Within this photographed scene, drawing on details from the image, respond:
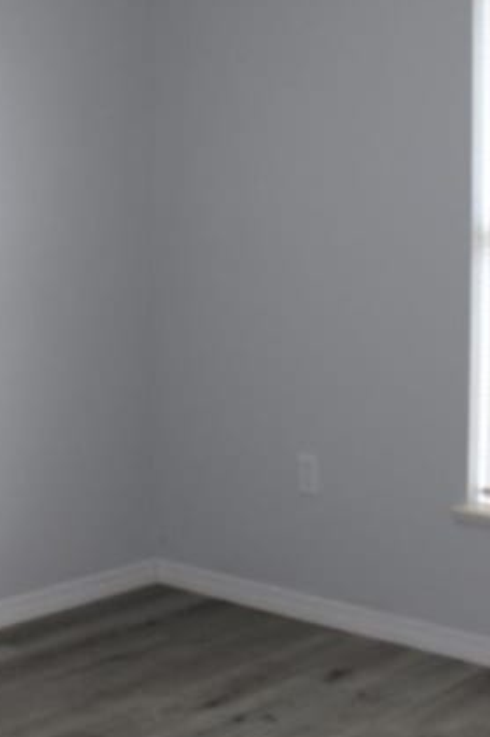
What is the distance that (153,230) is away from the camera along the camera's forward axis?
5.13 m

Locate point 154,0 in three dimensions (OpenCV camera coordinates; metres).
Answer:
(-0.32, -1.29, 5.02)

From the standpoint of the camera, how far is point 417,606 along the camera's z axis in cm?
454

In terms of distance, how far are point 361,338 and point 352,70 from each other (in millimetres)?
841

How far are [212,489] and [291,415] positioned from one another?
0.46m

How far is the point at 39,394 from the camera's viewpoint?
4.78m

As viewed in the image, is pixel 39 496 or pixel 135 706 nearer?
pixel 135 706

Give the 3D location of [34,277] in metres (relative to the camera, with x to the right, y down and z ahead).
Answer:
(-0.69, -0.30, 4.72)

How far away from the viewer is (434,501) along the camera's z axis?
4.47m

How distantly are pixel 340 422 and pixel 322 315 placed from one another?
0.34 meters

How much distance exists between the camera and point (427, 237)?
4380mm

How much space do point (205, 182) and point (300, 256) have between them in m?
0.48

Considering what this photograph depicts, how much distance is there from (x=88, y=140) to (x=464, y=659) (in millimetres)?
2045

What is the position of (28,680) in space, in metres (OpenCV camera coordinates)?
(-0.61, 0.88, 4.24)

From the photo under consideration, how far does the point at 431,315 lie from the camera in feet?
14.5

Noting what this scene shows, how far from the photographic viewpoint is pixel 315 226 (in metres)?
4.66

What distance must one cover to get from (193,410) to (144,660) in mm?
991

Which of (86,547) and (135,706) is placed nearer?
(135,706)

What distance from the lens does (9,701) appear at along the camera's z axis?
4069 mm

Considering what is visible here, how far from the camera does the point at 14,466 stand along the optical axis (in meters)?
4.73
